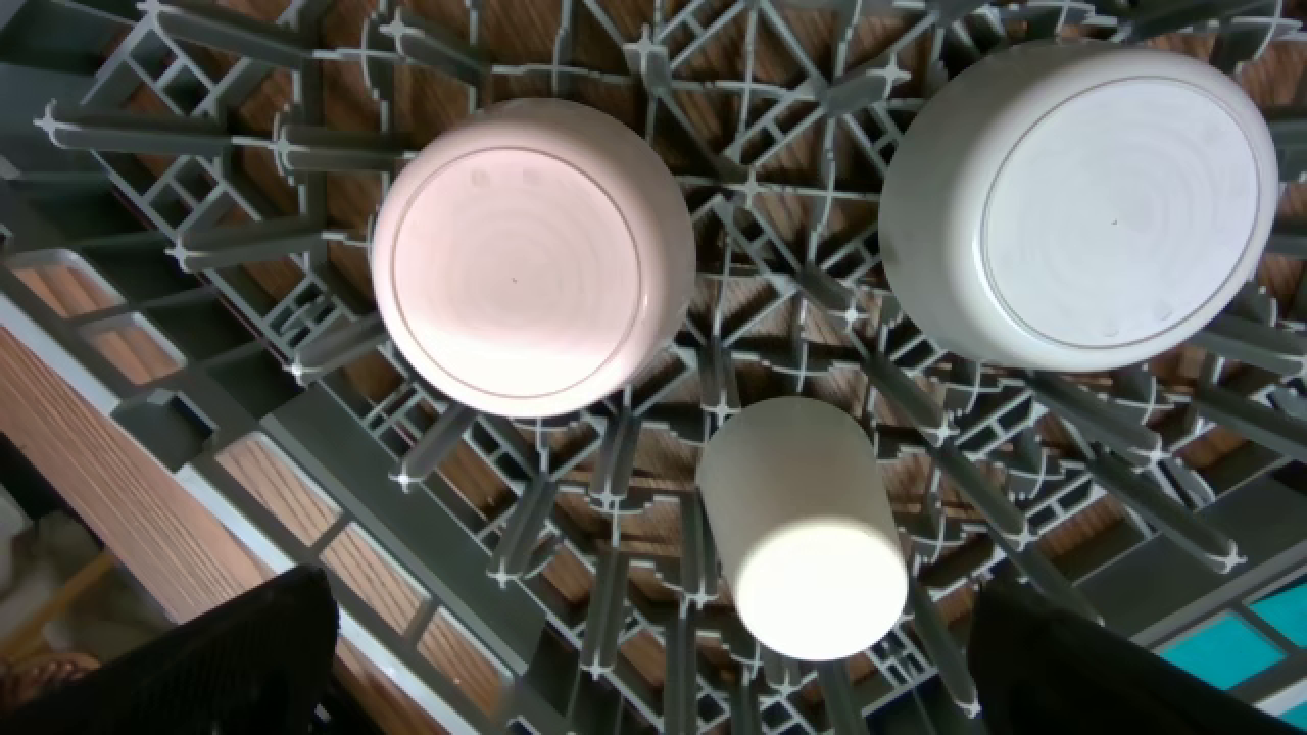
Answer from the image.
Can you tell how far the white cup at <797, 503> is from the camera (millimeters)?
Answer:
The white cup at <797, 503> lies at roughly 216 millimeters from the camera.
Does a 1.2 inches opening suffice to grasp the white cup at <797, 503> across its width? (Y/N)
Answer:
N
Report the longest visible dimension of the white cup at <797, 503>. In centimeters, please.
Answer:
The longest measurement of the white cup at <797, 503> is around 10.1 centimeters.
